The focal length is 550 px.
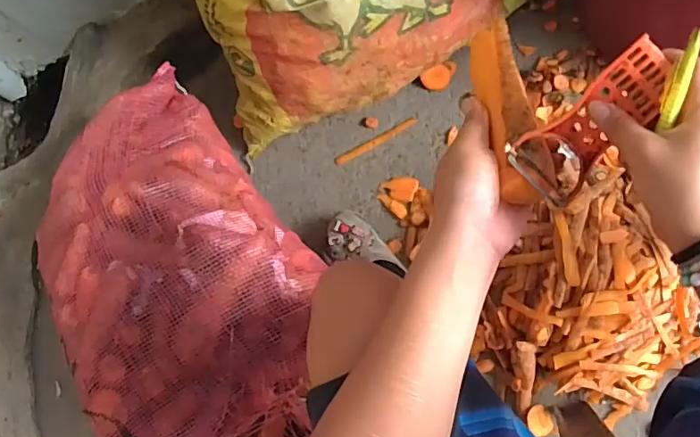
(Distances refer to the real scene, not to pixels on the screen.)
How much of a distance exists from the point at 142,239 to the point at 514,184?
52.1 cm

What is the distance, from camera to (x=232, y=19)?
0.771 metres

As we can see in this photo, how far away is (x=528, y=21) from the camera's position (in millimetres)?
885

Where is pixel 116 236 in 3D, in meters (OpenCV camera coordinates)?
(-0.314, 0.015, 0.684)

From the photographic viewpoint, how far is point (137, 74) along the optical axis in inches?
45.96

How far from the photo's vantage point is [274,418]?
2.222 feet

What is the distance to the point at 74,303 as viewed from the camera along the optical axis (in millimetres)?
693

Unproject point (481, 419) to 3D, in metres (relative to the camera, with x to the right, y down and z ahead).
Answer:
(0.092, 0.146, 0.371)

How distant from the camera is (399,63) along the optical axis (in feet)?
2.641

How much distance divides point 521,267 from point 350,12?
432 millimetres

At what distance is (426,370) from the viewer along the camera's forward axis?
32.1cm

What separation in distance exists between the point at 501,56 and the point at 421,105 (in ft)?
1.771

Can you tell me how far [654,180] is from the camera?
10.84 inches

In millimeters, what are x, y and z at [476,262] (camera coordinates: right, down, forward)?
(80, 28, 340)

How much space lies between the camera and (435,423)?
1.076ft
